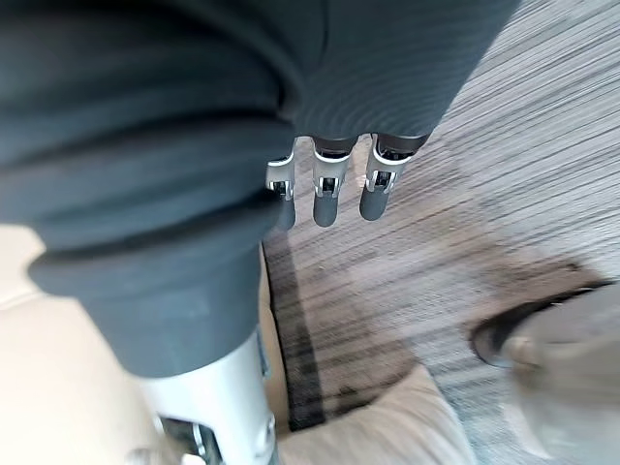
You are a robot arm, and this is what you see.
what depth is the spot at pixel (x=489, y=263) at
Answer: About 0.413 m
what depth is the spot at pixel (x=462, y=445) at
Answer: About 0.359 m
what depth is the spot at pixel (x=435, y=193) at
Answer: About 0.462 m
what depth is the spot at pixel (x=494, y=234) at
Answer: About 0.416 m
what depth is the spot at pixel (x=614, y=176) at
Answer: About 0.364 m
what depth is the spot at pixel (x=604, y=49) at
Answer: About 0.391 m
